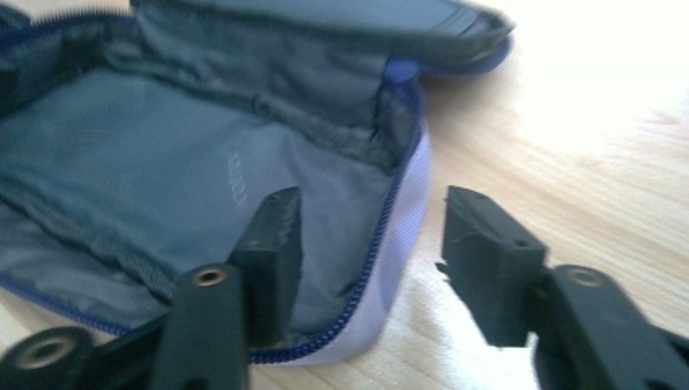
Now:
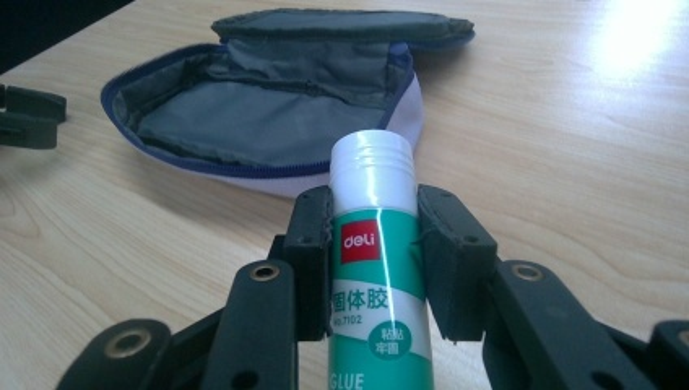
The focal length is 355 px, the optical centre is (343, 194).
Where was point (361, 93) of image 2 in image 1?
[336, 126]
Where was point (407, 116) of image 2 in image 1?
[406, 206]
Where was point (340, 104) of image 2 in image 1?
[301, 143]
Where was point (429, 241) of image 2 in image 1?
on the gripper
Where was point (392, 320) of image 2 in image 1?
out of view
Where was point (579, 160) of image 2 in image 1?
[665, 296]
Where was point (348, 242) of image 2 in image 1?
out of view
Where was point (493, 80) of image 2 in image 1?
[532, 122]
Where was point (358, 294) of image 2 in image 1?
out of view
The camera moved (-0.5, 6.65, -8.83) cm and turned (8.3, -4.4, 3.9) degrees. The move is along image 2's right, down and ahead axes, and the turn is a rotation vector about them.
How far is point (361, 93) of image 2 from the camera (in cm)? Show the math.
In image 1: (336, 126)
Lens distortion: small
Corrected for the turn = (336, 126) rotated by (-8.3, 4.4, -3.9) degrees = (360, 178)
Shift in y = 178 − 93 = 85 px
Pixels from centre = 178 − 194 = -16 px
Depth = (focal length × move down − pixels from centre × move ahead) ÷ shift = (355 × 6.65 − (-16) × (-8.83)) ÷ 85 = (2360.75 − 141.28) ÷ 85 = 2219.47 ÷ 85 = 26.1 cm
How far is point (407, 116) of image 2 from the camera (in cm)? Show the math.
In image 1: (406, 206)
Lens distortion: small
Corrected for the turn = (406, 206) rotated by (-8.3, 4.4, -3.9) degrees = (438, 253)
Shift in y = 253 − 116 = 137 px
Pixels from centre = 253 − 194 = 59 px
Depth = (focal length × move down − pixels from centre × move ahead) ÷ shift = (355 × 6.65 − 59 × (-8.83)) ÷ 137 = (2360.75 − (-520.97)) ÷ 137 = 2881.72 ÷ 137 = 21.0 cm
